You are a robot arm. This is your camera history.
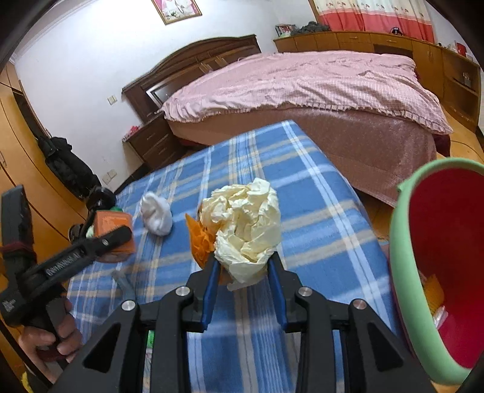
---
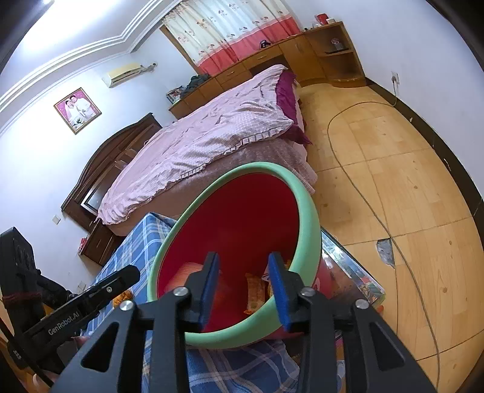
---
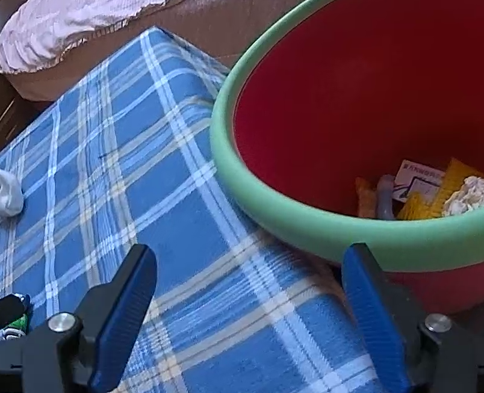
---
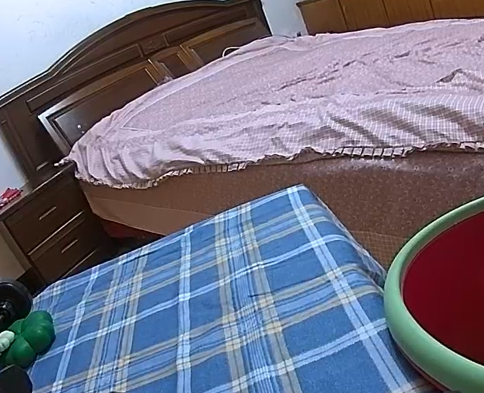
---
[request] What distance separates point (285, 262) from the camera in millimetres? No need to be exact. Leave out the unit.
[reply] 431
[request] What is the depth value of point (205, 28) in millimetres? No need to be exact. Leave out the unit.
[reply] 2803
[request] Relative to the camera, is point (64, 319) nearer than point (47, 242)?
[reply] Yes.
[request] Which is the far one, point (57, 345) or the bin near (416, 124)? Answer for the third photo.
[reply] bin near (416, 124)
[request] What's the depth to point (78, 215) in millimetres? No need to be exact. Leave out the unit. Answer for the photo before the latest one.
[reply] 289
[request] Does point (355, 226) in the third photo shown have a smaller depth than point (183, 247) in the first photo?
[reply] Yes.
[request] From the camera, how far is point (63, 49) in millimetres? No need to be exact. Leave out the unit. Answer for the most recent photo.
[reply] 2201
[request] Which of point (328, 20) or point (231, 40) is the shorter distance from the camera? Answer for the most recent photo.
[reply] point (231, 40)
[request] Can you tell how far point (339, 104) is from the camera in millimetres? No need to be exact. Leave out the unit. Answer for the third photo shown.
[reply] 327
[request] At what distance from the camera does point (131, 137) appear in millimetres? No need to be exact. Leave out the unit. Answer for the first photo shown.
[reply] 1356
